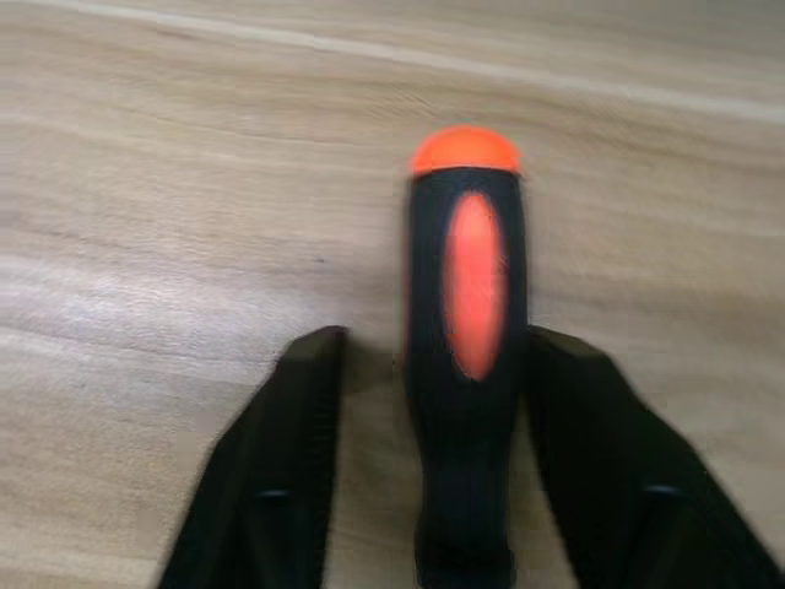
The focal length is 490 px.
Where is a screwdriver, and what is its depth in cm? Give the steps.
Location: (465, 356)
Edge pixels: (405, 357), (524, 357)
Size in pixels = 524 - 405 = 119 px
Real size ≈ 2.2 cm
Distance from the camera = focal length * real size / size in pixels = 490 * 2.2 / 119 = 9.1 cm
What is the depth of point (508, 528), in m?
0.098
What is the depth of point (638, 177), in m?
0.112
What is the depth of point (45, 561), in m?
0.102
